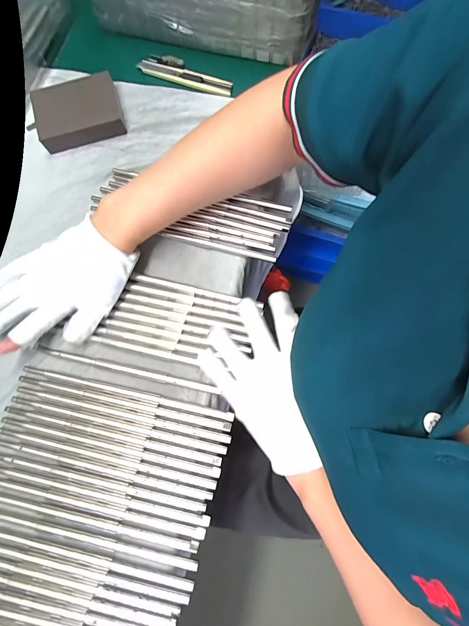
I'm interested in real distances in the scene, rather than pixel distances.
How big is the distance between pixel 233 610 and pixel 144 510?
4.410 feet

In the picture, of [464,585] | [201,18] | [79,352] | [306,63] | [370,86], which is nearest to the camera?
[464,585]

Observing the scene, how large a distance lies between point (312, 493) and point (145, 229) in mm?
270

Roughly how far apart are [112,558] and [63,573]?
42 mm

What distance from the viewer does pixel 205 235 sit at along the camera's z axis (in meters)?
0.350

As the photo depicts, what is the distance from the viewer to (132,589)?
0.270 metres

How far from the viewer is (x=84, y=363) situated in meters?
0.320

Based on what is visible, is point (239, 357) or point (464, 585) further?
point (239, 357)

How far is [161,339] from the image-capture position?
32.3 centimetres

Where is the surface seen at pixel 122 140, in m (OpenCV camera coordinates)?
(-0.135, -0.208, 0.386)

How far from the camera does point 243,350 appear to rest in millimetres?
317

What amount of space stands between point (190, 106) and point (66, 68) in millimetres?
176

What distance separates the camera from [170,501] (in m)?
0.286

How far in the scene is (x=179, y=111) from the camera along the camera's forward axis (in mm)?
387

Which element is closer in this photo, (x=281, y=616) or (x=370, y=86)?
(x=370, y=86)

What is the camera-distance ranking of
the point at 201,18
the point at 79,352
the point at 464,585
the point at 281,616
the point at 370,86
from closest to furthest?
the point at 464,585
the point at 370,86
the point at 79,352
the point at 201,18
the point at 281,616

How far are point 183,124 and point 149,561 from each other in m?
0.452

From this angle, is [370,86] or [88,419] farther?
[88,419]

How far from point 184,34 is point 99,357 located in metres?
0.405

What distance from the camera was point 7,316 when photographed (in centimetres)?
31.4

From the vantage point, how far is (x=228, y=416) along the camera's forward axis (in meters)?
0.305

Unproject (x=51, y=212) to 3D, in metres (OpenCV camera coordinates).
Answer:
(-0.206, -0.114, 0.362)

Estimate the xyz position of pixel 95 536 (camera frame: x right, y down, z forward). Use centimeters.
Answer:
(-12.2, 19.6, 28.1)
